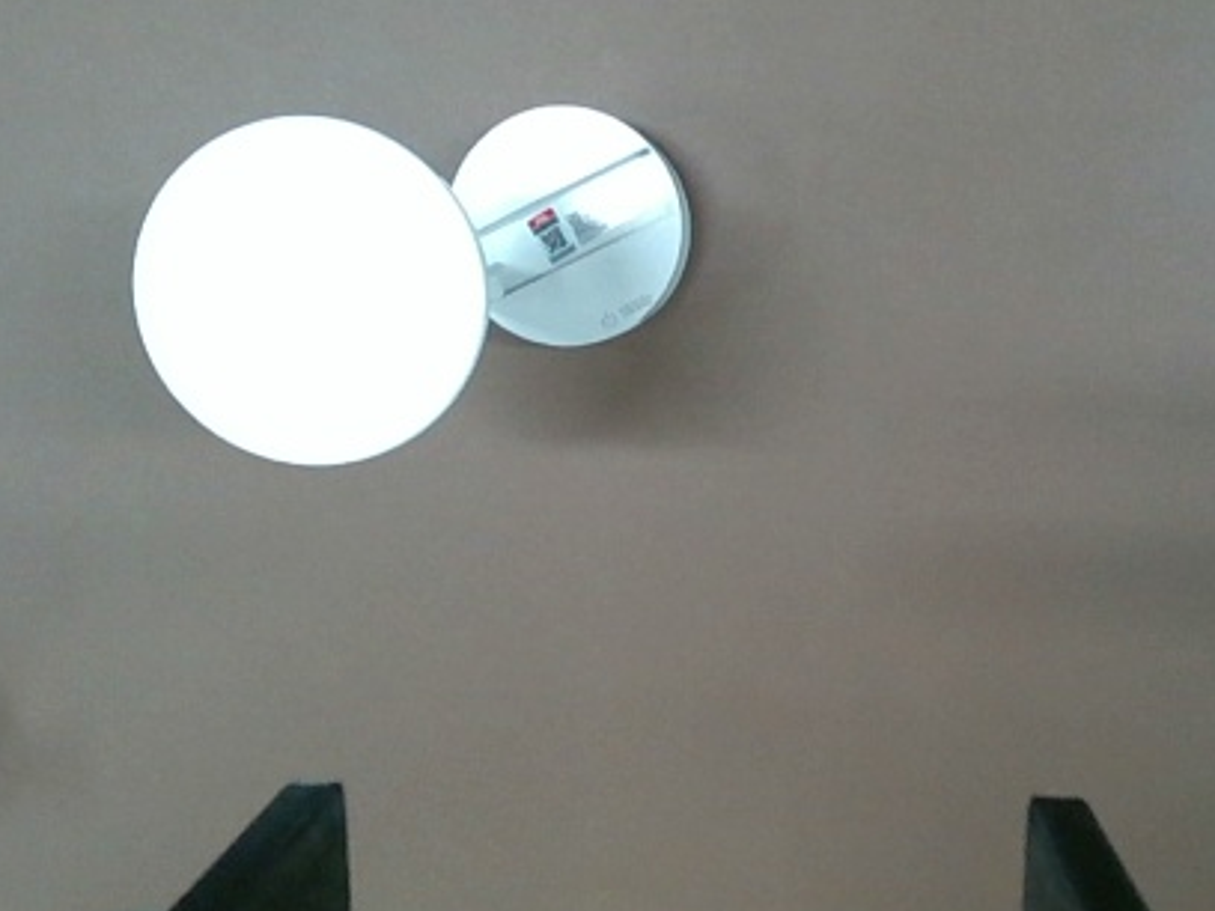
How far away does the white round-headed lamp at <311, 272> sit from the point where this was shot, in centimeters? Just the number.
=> 38.6
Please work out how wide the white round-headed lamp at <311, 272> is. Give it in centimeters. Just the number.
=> 11.5
